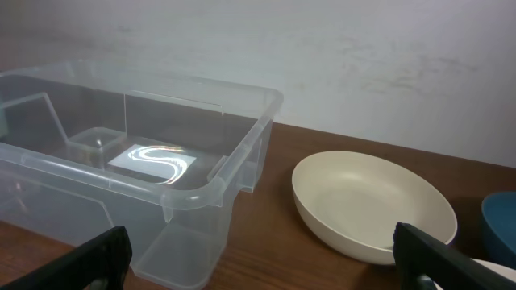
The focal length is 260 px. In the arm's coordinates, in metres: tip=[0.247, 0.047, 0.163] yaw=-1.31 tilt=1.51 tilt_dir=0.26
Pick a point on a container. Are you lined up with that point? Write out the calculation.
Container: pixel (133, 145)
Going straight down, the gripper lands: below the image
Gap right in the image ≈ -0.214 m
Gap up in the image ≈ 0.354 m
Image right, in the arm's axes = (cos(yaw), sin(yaw)) = (cos(-1.31), sin(-1.31)) = (0.258, -0.966)
Image up, in the arm's axes = (-sin(yaw), cos(yaw)) = (0.966, 0.258)
Move = gap right × image right + gap up × image up = -0.214 × (0.258, -0.966) + 0.354 × (0.966, 0.258) = (0.287, 0.298) m
New position = tip + move = (0.247, 0.047) + (0.287, 0.298) = (0.534, 0.345) m
Length of the move = √(0.287² + 0.298²) = 0.414 m
Lined up (within 0.02 m)? 0.414 ≥ 0.02, so no
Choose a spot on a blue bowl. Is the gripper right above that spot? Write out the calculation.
Blue bowl: pixel (498, 204)
Going straight down, the gripper lands: below the image
Gap right in the image ≈ 0.343 m
Gap up in the image ≈ 0.210 m
Image right, in the arm's axes = (cos(yaw), sin(yaw)) = (cos(-1.31), sin(-1.31)) = (0.258, -0.966)
Image up, in the arm's axes = (-sin(yaw), cos(yaw)) = (0.966, 0.258)
Move = gap right × image right + gap up × image up = 0.343 × (0.258, -0.966) + 0.210 × (0.966, 0.258) = (0.291, -0.277) m
New position = tip + move = (0.247, 0.047) + (0.291, -0.277) = (0.538, -0.230) m
Length of the move = √(0.291² + (-0.277)²) = 0.402 m
Lined up (within 0.02 m)? 0.402 ≥ 0.02, so no
